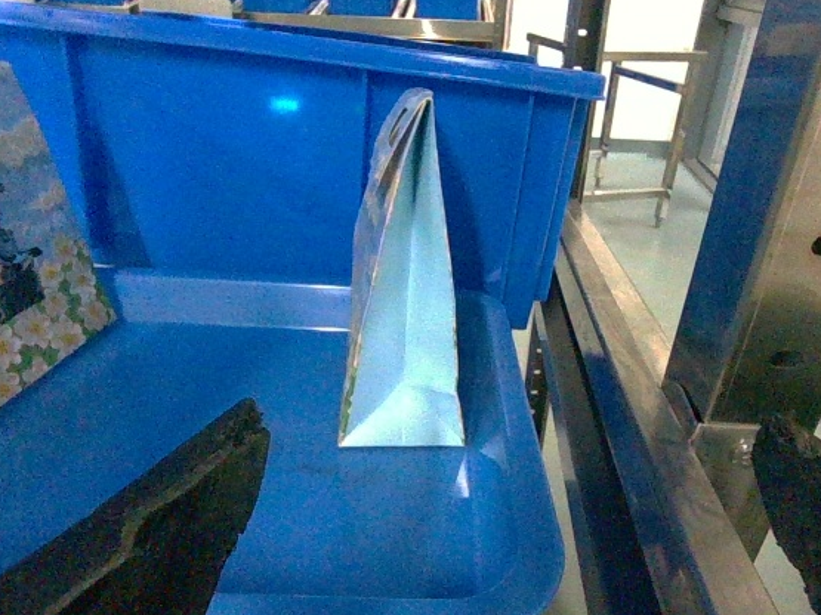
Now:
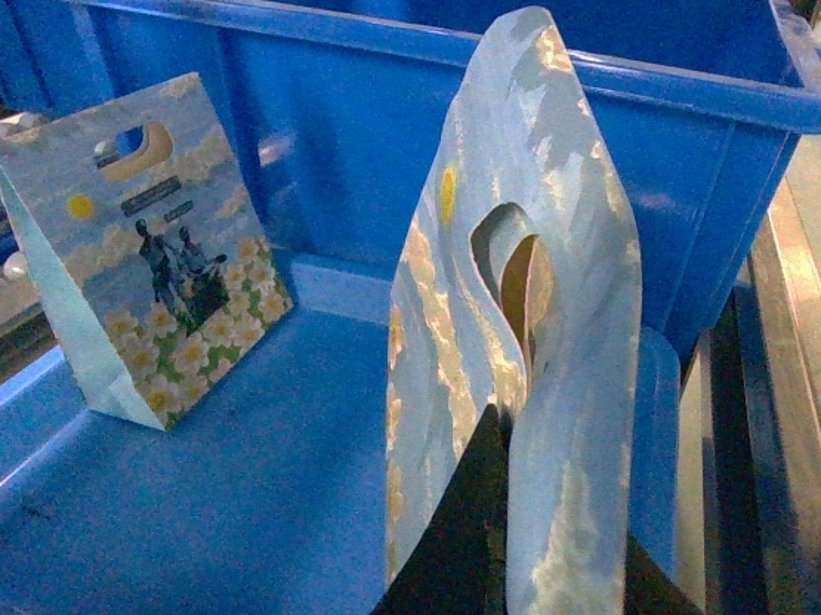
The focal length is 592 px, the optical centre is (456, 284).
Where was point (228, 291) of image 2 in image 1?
[43, 289]
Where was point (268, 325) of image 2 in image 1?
[89, 334]
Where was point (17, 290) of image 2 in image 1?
out of view
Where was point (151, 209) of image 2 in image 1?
out of view
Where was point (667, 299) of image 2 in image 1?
[496, 270]
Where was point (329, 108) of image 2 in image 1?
[159, 112]
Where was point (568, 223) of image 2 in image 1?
moved
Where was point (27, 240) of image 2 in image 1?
out of view
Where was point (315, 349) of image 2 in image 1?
[148, 352]
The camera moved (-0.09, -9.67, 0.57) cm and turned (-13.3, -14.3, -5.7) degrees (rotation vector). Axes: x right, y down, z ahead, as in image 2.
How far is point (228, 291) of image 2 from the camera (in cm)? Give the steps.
Match in image 1: (43, 289)
Lens distortion: small
With the camera's turn undone = (43, 289) rotated by (13.3, 14.3, 5.7) degrees = (233, 126)
Disparity in y = 126 - 291 = -165 px
Pixels from centre = 126 - 284 = -158 px
Depth = (focal length · move down - pixels from centre · move ahead) / disparity = (592 · (-9.67) - (-158) · 0.57) / (-165) = (-5724.64 - (-90.06)) / (-165) = -5634.58 / (-165) = 34.1 cm
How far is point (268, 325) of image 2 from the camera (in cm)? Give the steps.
Match in image 1: (89, 334)
Lens distortion: small
With the camera's turn undone = (89, 334) rotated by (13.3, 14.3, 5.7) degrees = (270, 171)
Disparity in y = 171 - 325 = -154 px
Pixels from centre = 171 - 284 = -113 px
Depth = (focal length · move down - pixels from centre · move ahead) / disparity = (592 · (-9.67) - (-113) · 0.57) / (-154) = (-5724.64 - (-64.41)) / (-154) = -5660.23 / (-154) = 36.8 cm
